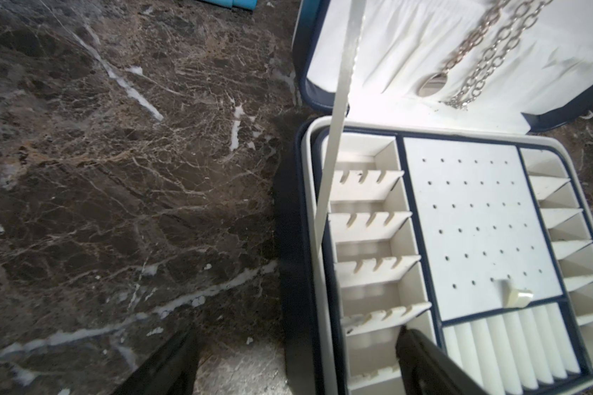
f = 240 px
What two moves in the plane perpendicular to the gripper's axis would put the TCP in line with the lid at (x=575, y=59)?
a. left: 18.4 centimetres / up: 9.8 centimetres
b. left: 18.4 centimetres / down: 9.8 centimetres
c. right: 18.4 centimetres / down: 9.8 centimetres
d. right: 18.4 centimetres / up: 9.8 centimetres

d

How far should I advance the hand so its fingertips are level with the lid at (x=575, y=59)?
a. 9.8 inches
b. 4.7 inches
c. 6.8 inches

b

